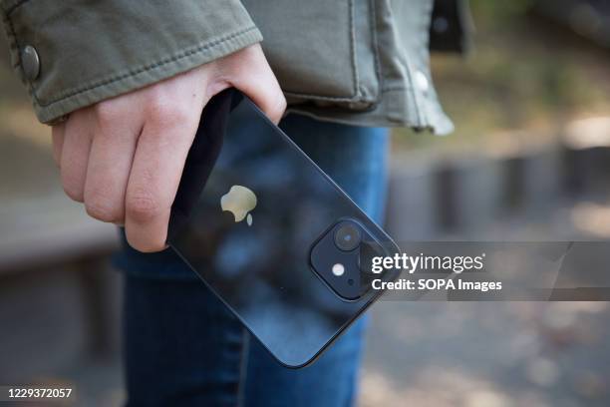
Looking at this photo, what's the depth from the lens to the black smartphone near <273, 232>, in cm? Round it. 50 centimetres
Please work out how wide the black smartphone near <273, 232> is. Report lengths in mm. 75 millimetres
